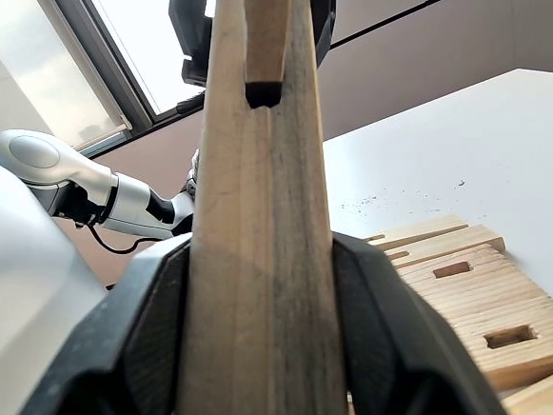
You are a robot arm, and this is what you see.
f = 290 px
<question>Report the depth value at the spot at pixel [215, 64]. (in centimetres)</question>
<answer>10.7 centimeters.</answer>
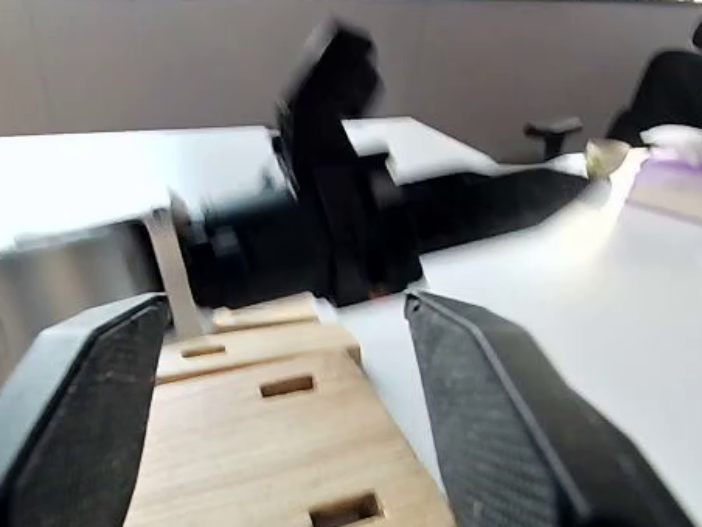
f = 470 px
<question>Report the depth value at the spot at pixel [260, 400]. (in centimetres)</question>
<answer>26.4 centimeters.</answer>
